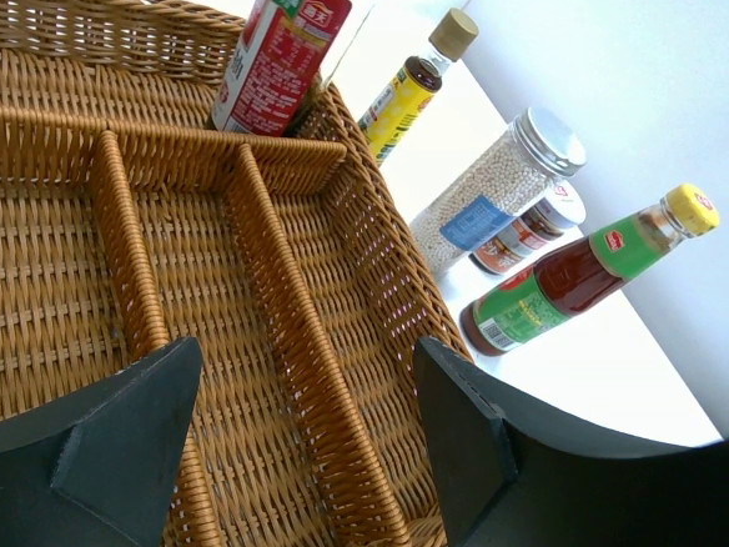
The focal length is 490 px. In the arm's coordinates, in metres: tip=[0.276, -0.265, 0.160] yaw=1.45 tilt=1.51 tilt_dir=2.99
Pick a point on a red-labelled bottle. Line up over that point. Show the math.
Red-labelled bottle: pixel (581, 274)
Going straight down, the gripper lands at: (178, 464)
Gap right in the picture ≈ 0.234 m
Gap up in the picture ≈ 0.138 m
Picture right, in the arm's axes = (cos(yaw), sin(yaw)) = (cos(1.45), sin(1.45)) = (0.121, 0.993)
Picture up, in the arm's axes = (-sin(yaw), cos(yaw)) = (-0.993, 0.121)
Move = gap right · picture right + gap up · picture up = 0.234 · (0.121, 0.993) + 0.138 · (-0.993, 0.121) = (-0.109, 0.249) m
New position = tip + move = (0.276, -0.265) + (-0.109, 0.249) = (0.167, -0.016) m
Distance to move = √((-0.109)² + 0.249²) = 0.272 m
Lined up before the move (within 0.02 m)? 0.272 ≥ 0.02, so no
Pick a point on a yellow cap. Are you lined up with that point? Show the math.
Yellow cap: pixel (692, 206)
Going straight down, the gripper lands at: (178, 464)
Gap right in the picture ≈ 0.242 m
Gap up in the picture ≈ 0.142 m
Picture right, in the arm's axes = (cos(yaw), sin(yaw)) = (cos(1.45), sin(1.45)) = (0.121, 0.993)
Picture up, in the arm's axes = (-sin(yaw), cos(yaw)) = (-0.993, 0.121)
Move = gap right · picture right + gap up · picture up = 0.242 · (0.121, 0.993) + 0.142 · (-0.993, 0.121) = (-0.112, 0.257) m
New position = tip + move = (0.276, -0.265) + (-0.112, 0.257) = (0.164, -0.008) m
Distance to move = √((-0.112)² + 0.257²) = 0.280 m
Lined up (within 0.02 m)? 0.280 ≥ 0.02, so no
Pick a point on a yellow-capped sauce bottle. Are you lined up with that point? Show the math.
Yellow-capped sauce bottle: pixel (397, 106)
Going straight down, the gripper lands at: (178, 464)
Gap right in the picture ≈ 0.111 m
Gap up in the picture ≈ 0.287 m
Picture right, in the arm's axes = (cos(yaw), sin(yaw)) = (cos(1.45), sin(1.45)) = (0.121, 0.993)
Picture up, in the arm's axes = (-sin(yaw), cos(yaw)) = (-0.993, 0.121)
Move = gap right · picture right + gap up · picture up = 0.111 · (0.121, 0.993) + 0.287 · (-0.993, 0.121) = (-0.272, 0.145) m
New position = tip + move = (0.276, -0.265) + (-0.272, 0.145) = (0.004, -0.120) m
Distance to move = √((-0.272)² + 0.145²) = 0.308 m
Lined up (within 0.02 m)? 0.308 ≥ 0.02, so no
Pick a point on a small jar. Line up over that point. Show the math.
Small jar: pixel (538, 152)
Going straight down, the gripper lands at: (178, 464)
Gap right in the picture ≈ 0.177 m
Gap up in the picture ≈ 0.201 m
Picture right, in the arm's axes = (cos(yaw), sin(yaw)) = (cos(1.45), sin(1.45)) = (0.121, 0.993)
Picture up, in the arm's axes = (-sin(yaw), cos(yaw)) = (-0.993, 0.121)
Move = gap right · picture right + gap up · picture up = 0.177 · (0.121, 0.993) + 0.201 · (-0.993, 0.121) = (-0.178, 0.200) m
New position = tip + move = (0.276, -0.265) + (-0.178, 0.200) = (0.098, -0.065) m
Distance to move = √((-0.178)² + 0.200²) = 0.268 m
Lined up before the move (within 0.02 m)? 0.268 ≥ 0.02, so no
